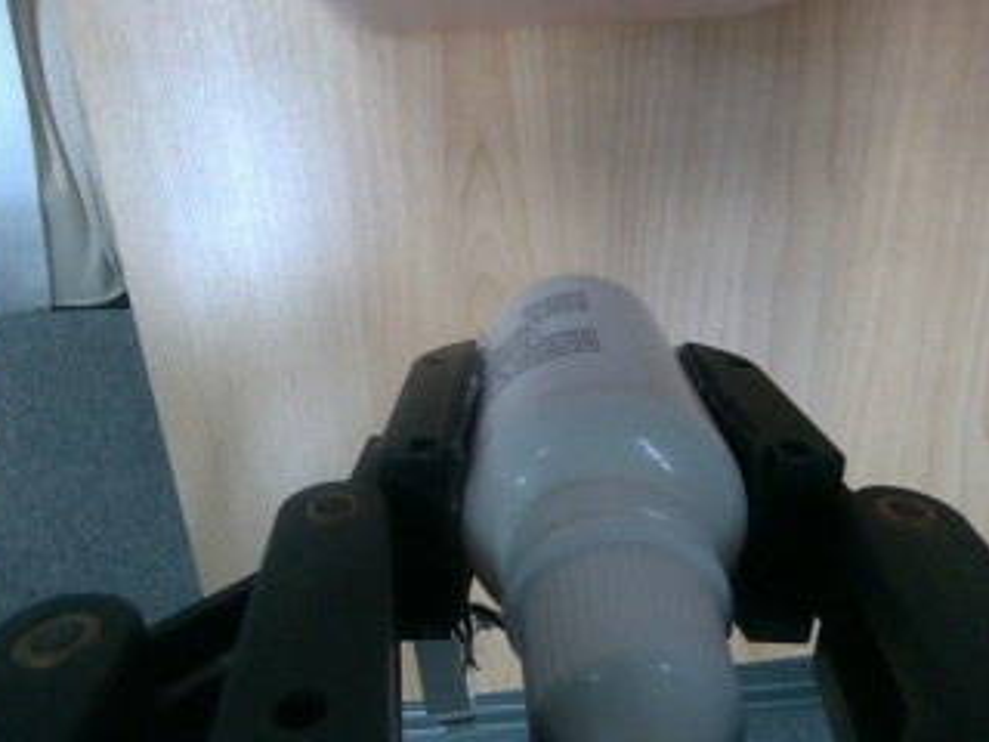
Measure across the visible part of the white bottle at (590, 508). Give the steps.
True span ≈ 3.1 cm
Endpoints: (465, 508), (743, 508)
Span in the image = 743 - 465 = 278 px
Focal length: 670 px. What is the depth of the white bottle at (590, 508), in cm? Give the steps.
Distance = focal length * true span / span in the image = 670 * 3.1 / 278 = 7.5 cm
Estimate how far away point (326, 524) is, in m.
0.069
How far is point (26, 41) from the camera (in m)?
0.226
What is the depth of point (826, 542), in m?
0.075
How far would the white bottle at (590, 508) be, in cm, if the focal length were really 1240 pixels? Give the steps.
Distance = focal length * true span / span in the image = 1240 * 3.1 / 278 = 13.8 cm
